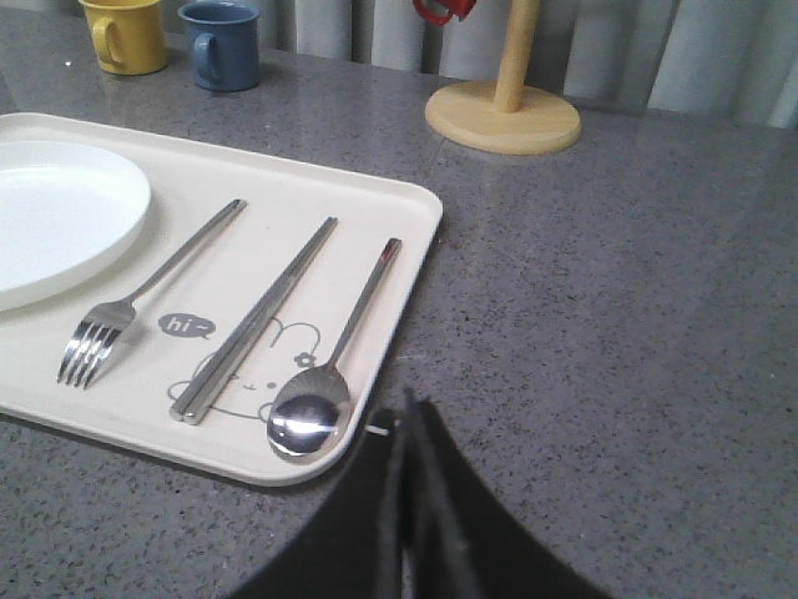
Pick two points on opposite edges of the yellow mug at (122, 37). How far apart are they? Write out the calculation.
Real span ≈ 7.0 cm
Endpoints: (91, 37), (163, 37)
Span in pixels = 163 - 91 = 72 px
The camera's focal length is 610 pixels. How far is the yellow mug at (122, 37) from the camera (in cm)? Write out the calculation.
Depth = focal length · real span / span in pixels = 610 · 7.0 / 72 = 59.3 cm
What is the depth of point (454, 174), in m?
0.505
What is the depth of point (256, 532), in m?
0.250
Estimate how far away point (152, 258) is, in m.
0.383
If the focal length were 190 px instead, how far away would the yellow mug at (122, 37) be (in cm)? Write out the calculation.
Depth = focal length · real span / span in pixels = 190 · 7.0 / 72 = 18.5 cm
